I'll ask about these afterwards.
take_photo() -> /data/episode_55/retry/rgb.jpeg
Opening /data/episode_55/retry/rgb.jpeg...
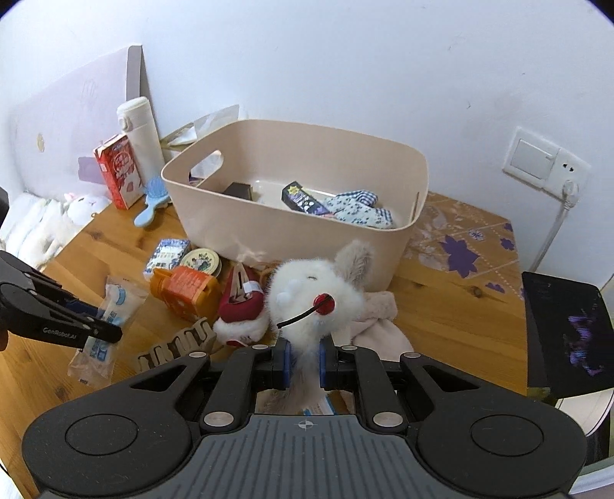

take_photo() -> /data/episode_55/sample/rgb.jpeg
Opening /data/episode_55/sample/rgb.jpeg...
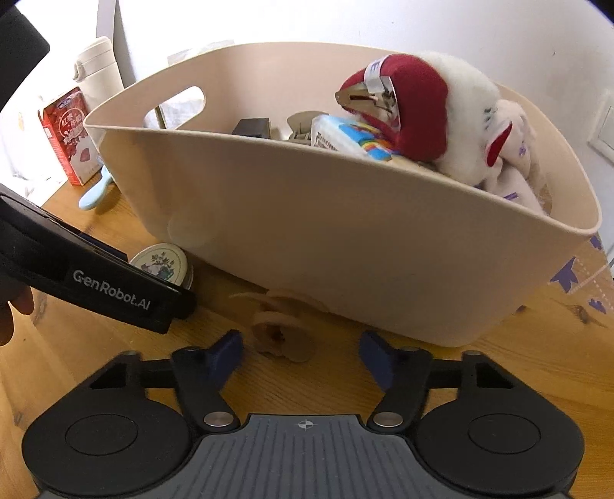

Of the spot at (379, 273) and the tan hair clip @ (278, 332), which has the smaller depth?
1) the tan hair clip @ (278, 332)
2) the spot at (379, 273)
2)
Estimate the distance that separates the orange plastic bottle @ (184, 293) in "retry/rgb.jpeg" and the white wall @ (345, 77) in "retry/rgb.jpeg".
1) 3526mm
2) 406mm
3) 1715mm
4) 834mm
2)
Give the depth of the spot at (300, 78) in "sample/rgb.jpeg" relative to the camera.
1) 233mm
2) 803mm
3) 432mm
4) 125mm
1)
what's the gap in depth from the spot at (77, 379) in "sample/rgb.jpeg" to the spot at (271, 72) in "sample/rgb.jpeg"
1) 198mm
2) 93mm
2)
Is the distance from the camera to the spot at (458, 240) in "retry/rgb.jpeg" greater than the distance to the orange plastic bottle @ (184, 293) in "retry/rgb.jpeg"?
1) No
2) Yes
2)
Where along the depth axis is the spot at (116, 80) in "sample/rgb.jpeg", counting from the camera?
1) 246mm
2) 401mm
1)
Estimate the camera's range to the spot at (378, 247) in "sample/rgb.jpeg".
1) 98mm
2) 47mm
1)
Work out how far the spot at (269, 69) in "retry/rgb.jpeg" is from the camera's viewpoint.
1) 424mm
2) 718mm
1)
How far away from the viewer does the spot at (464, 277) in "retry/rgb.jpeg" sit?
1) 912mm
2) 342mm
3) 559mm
2)
